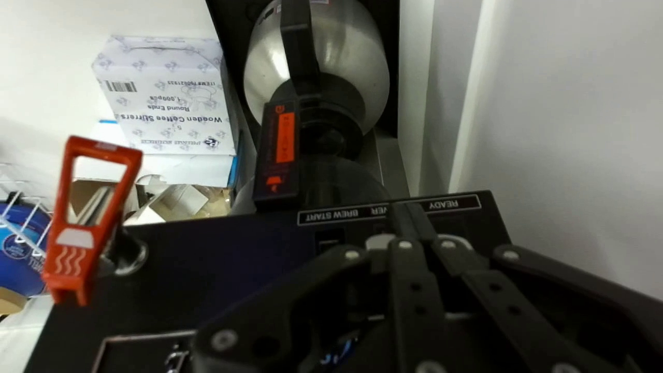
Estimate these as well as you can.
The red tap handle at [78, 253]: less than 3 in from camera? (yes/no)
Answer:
no
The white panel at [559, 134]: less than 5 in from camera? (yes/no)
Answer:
no
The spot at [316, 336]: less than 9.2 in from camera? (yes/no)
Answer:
yes
